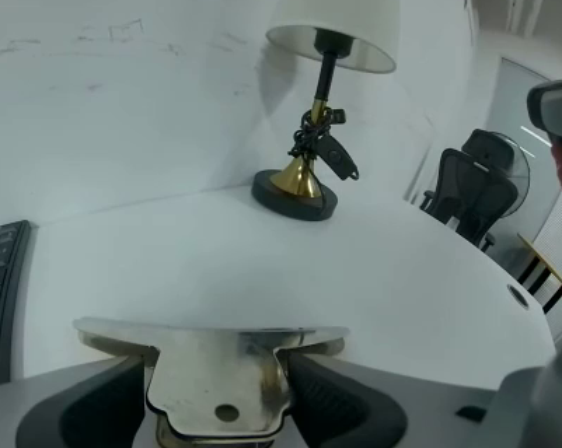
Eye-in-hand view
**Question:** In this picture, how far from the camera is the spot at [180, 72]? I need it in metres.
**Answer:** 0.203

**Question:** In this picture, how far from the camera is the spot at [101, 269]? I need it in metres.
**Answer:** 0.132

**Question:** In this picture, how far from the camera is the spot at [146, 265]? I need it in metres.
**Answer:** 0.154

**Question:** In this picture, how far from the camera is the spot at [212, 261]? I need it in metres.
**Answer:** 0.185

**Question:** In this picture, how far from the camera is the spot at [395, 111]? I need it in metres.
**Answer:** 0.674

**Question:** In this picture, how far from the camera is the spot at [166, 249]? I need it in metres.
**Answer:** 0.177

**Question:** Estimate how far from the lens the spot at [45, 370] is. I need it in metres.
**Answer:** 0.053

